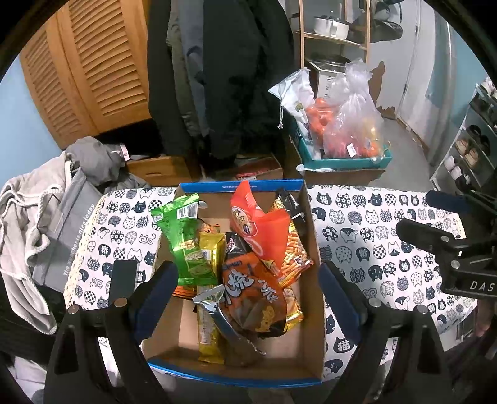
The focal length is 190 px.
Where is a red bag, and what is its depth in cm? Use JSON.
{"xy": [264, 230], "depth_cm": 24.0}
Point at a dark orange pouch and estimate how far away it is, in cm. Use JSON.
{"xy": [255, 295], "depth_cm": 23.6}
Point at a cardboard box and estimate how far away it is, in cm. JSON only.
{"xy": [314, 249], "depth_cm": 25.3}
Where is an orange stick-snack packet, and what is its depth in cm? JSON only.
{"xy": [292, 249], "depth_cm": 27.2}
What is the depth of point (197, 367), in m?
0.200
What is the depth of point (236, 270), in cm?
25.6
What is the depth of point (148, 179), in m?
0.878
